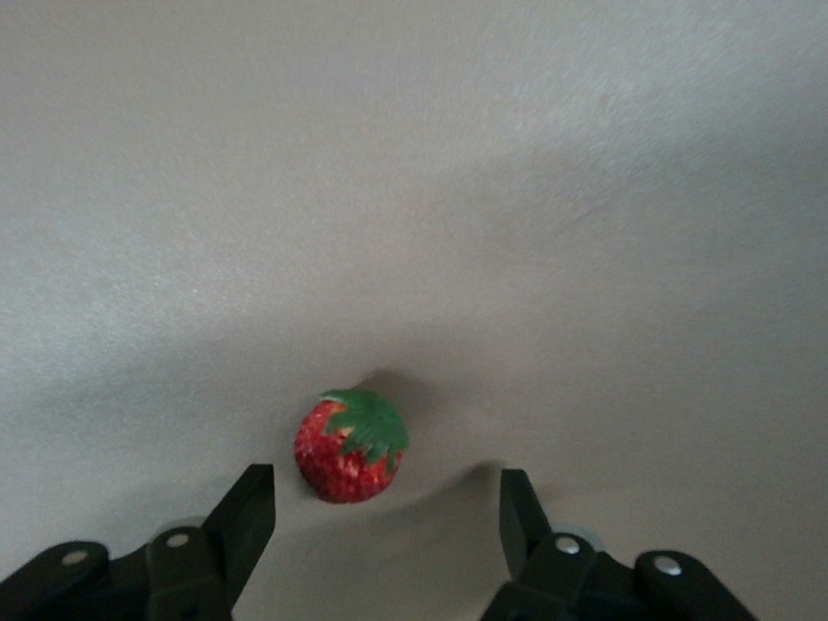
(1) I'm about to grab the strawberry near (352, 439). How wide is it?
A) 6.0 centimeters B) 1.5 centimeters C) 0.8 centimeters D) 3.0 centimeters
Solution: D) 3.0 centimeters
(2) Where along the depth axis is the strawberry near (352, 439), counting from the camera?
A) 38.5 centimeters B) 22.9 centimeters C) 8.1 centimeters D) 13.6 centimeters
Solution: D) 13.6 centimeters
